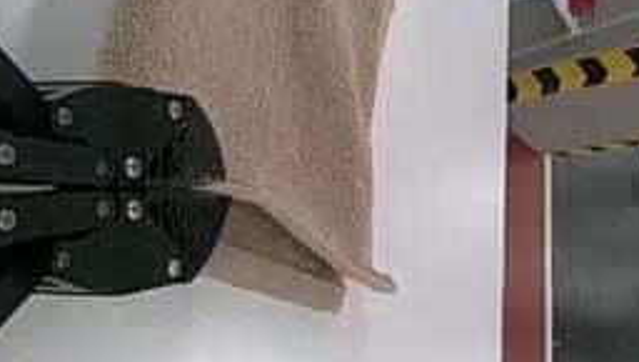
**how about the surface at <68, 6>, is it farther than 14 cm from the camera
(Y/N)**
Y

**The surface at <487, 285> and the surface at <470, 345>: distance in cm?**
5.5

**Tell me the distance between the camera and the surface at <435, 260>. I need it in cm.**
37.4

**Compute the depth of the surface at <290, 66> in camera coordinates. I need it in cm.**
27.1

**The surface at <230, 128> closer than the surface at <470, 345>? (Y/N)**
Y

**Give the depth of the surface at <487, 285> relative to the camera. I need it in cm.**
42.7

